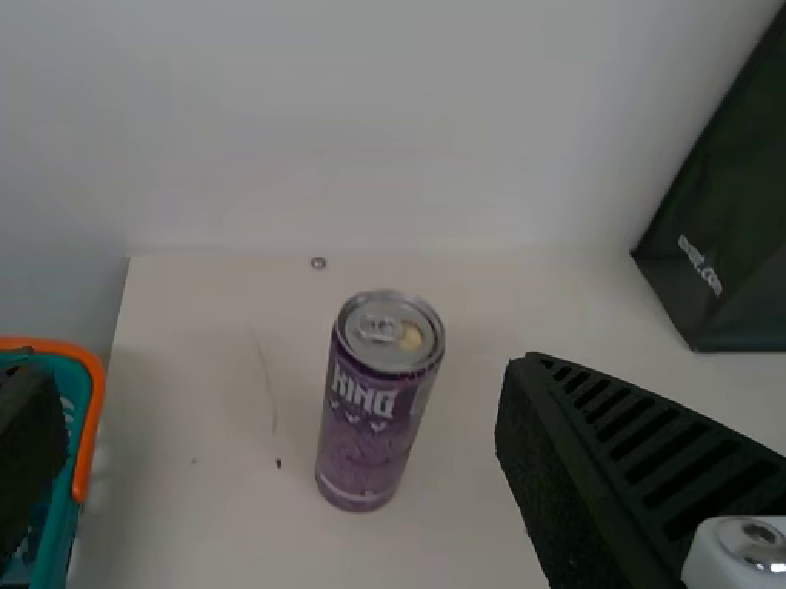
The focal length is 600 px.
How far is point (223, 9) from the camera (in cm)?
40.3
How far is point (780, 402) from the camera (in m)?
0.48
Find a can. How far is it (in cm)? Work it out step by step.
Location: (386, 339)
Edges: (326, 385), (420, 416)
Span in pixels = √((420 - 326)² + (416 - 385)²) = 99 px
True span ≈ 5.1 cm
Distance = focal length · true span / span in pixels = 600 · 5.1 / 99 = 30.9 cm
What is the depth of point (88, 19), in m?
0.40
